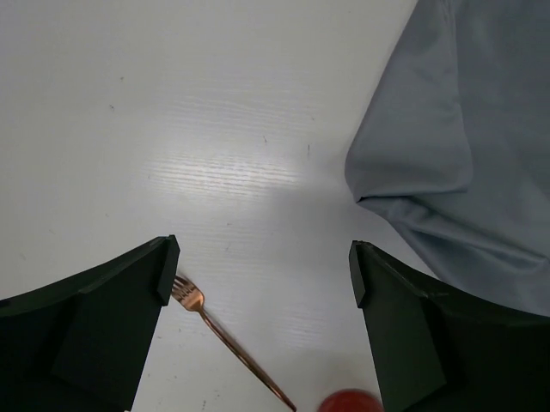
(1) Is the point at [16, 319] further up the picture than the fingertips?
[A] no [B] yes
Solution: A
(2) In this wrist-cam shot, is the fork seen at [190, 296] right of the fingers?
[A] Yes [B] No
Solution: B
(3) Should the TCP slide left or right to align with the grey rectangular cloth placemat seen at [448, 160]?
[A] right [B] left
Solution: A
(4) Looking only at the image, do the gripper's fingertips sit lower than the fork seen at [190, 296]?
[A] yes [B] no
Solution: B
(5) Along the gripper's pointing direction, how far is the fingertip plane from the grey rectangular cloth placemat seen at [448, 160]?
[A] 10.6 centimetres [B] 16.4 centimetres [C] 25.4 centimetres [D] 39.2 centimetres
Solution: B
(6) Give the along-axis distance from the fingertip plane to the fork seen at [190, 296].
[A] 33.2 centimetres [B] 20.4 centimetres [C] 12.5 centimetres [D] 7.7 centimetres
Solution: D
